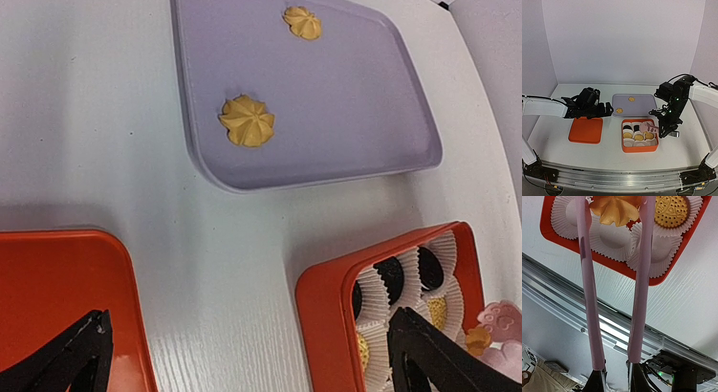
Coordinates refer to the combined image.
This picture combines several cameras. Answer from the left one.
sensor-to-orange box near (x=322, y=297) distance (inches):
8
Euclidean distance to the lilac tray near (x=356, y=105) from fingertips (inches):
11
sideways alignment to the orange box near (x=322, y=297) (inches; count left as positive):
-2
